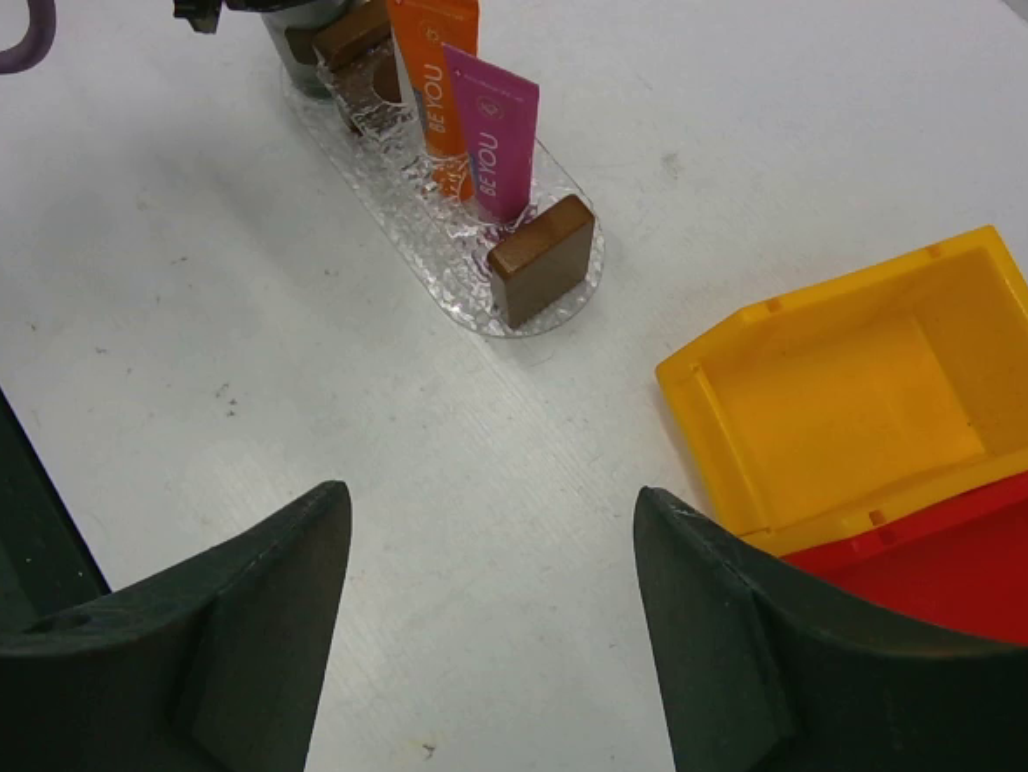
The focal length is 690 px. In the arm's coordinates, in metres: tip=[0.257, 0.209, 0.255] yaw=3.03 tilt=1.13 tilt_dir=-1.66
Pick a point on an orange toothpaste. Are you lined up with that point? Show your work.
Orange toothpaste: pixel (426, 25)
Where the gripper would land if lowered straight down: (516, 563)
Gap right in the picture ~ -0.037 m
Gap up in the picture ~ 0.230 m
Picture right, in the arm's axes = (cos(yaw), sin(yaw)) = (cos(3.03), sin(3.03)) = (-0.994, 0.111)
Picture up, in the arm's axes = (-sin(yaw), cos(yaw)) = (-0.111, -0.994)
Move = gap right * picture right + gap up * picture up = -0.037 * (-0.994, 0.111) + 0.230 * (-0.111, -0.994) = (0.011, -0.233) m
Goal = tip + move = (0.257, 0.209) + (0.011, -0.233) = (0.268, -0.024) m
Distance to move = sqrt(0.011**2 + (-0.233)**2) = 0.233 m
Lined up (within 0.02 m)? 0.233 >= 0.02, so no
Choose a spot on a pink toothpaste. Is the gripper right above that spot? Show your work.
Pink toothpaste: pixel (496, 100)
Where the gripper would land if lowered straight down: (516, 563)
Gap right in the picture ~ -0.005 m
Gap up in the picture ~ 0.188 m
Picture right, in the arm's axes = (cos(yaw), sin(yaw)) = (cos(3.03), sin(3.03)) = (-0.994, 0.111)
Picture up, in the arm's axes = (-sin(yaw), cos(yaw)) = (-0.111, -0.994)
Move = gap right * picture right + gap up * picture up = -0.005 * (-0.994, 0.111) + 0.188 * (-0.111, -0.994) = (-0.016, -0.187) m
Goal = tip + move = (0.257, 0.209) + (-0.016, -0.187) = (0.241, 0.022) m
Distance to move = sqrt((-0.016)**2 + (-0.187)**2) = 0.188 m
Lined up (within 0.02 m)? 0.188 >= 0.02, so no
